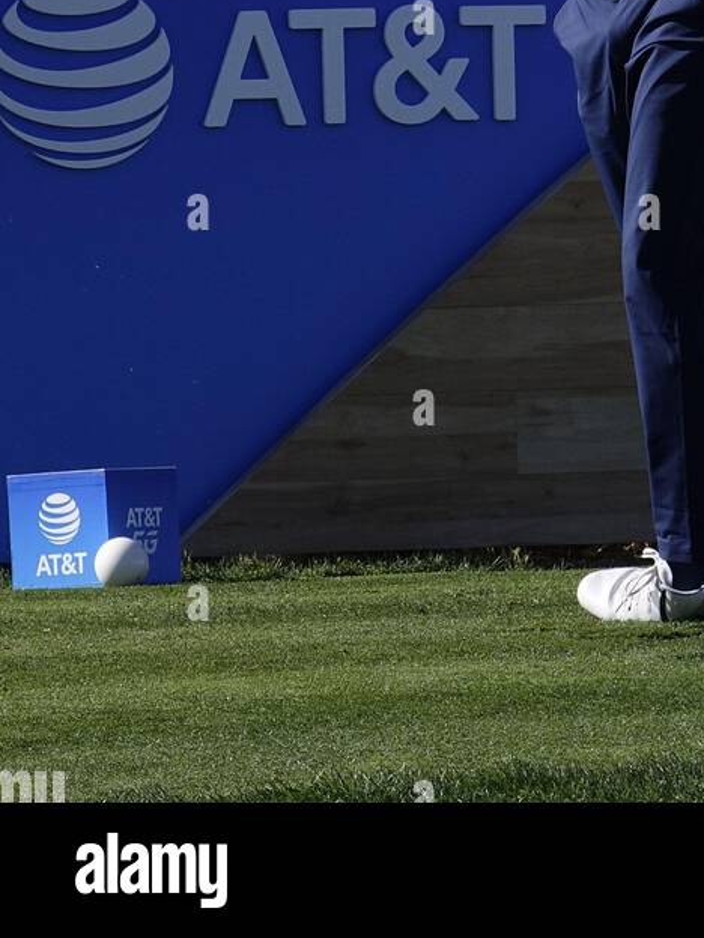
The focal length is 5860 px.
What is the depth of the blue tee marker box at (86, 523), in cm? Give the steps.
Opposite edges: (8, 530), (180, 530)
True span ≈ 31.4 cm
Span in the image = 180 − 8 = 172 px
Depth = focal length × true span / span in the image = 5860 × 31.4 / 172 = 1069.8 cm
